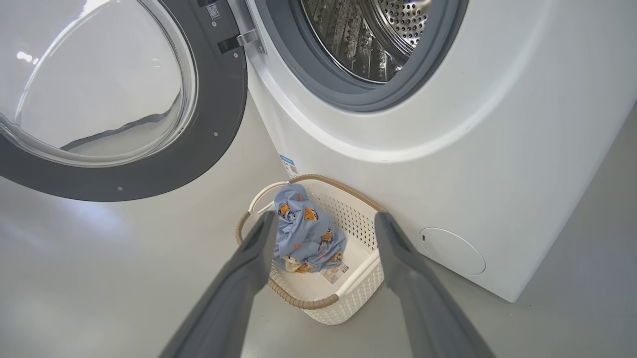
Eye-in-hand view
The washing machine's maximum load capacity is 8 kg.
Q1. what is distance of the spot at (203, 209) to the camera
A1. Roughly 77.3 cm.

Q2. quick check: the spot at (500, 81) or the washing machine door near (219, 125) closer to cam?
A2. The spot at (500, 81).

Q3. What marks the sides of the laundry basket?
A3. Its sides are covered in rows of small holes.

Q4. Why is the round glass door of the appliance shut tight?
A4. It isn't shut; the round door is swung wide open.

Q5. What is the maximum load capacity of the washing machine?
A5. 8 kg

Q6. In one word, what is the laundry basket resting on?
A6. Floor

